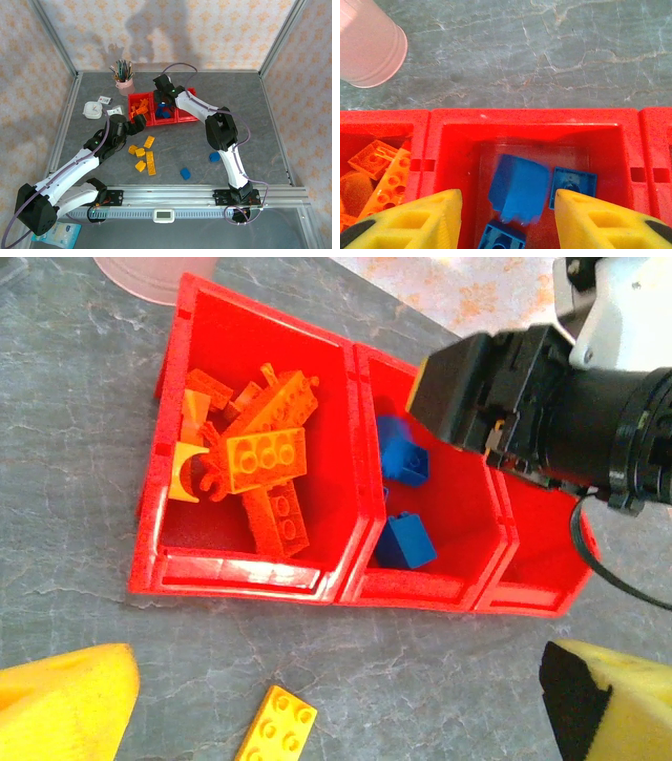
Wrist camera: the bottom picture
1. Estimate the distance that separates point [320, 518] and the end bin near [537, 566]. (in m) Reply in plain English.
A string stretched from point [320, 518] to the end bin near [537, 566] would measure 0.243 metres.
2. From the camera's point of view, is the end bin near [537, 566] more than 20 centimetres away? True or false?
True
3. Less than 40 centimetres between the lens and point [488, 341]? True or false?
True
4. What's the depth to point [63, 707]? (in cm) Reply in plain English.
Point [63, 707] appears at a camera distance of 7.2 centimetres.
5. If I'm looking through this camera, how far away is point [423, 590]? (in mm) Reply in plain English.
Relative to the camera, point [423, 590] sits at a depth of 293 millimetres.
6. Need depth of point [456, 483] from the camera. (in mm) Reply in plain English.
From the viewpoint of this photo, point [456, 483] is 339 millimetres away.
